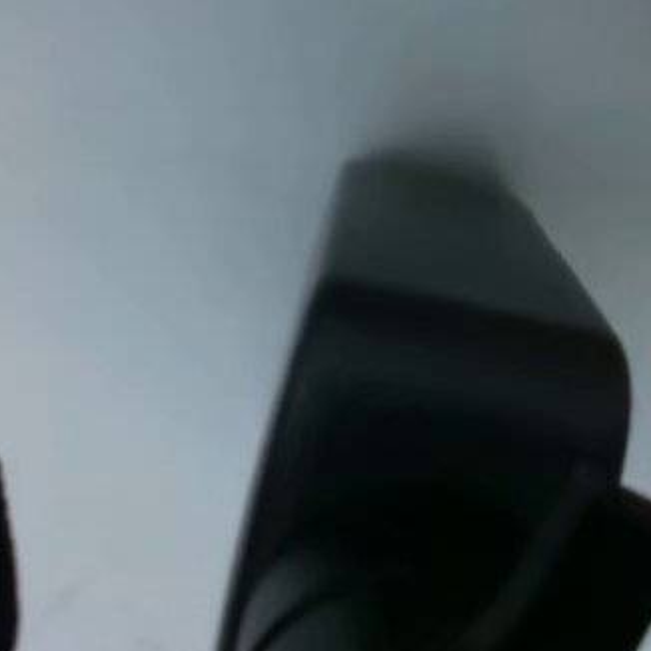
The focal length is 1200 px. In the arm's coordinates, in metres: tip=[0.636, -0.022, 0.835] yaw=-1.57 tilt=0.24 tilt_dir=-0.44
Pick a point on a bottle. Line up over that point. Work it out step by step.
Bottle: at (432, 388)
Where the gripper would land: (476, 501)
Offset right in the image ≈ -0.004 m
Offset up in the image ≈ 0.011 m
Image right, in the arm's axes = (cos(yaw), sin(yaw)) = (cos(-1.57), sin(-1.57)) = (0.001, -1.000)
Image up, in the arm's axes = (-sin(yaw), cos(yaw)) = (1.000, 0.001)
Move = offset right × image right + offset up × image up = -0.004 × (0.001, -1.000) + 0.011 × (1.000, 0.001) = (0.011, 0.004) m
New position = tip + move = (0.636, -0.022) + (0.011, 0.004) = (0.647, -0.018) m
Distance to move = √(0.011² + 0.004²) = 0.012 m
Lined up before the move (within 0.02 m)? 0.012 < 0.02, so yes
